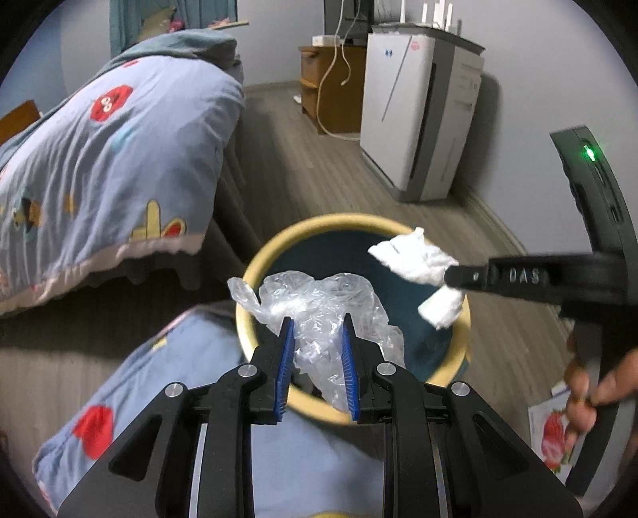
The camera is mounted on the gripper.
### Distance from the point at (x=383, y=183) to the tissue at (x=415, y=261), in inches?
The distance is about 28.9 inches.

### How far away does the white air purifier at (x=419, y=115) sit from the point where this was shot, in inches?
Estimated at 22.0 inches.

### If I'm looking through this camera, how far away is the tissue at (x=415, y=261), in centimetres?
Estimated at 20.3 centimetres.

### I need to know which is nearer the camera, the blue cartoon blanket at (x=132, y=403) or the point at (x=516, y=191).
I'd say the blue cartoon blanket at (x=132, y=403).

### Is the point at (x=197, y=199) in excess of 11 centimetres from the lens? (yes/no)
yes

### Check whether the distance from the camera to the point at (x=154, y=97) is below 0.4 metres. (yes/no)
yes

